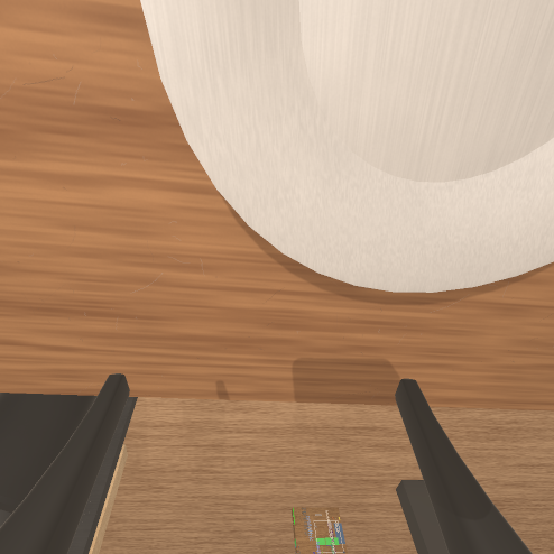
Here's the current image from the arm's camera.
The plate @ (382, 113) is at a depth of 13.1 centimetres.
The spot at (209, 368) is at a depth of 20.6 centimetres.
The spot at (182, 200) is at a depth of 14.7 centimetres.
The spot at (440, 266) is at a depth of 15.7 centimetres.
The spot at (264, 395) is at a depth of 22.4 centimetres.
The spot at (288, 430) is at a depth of 175.9 centimetres.
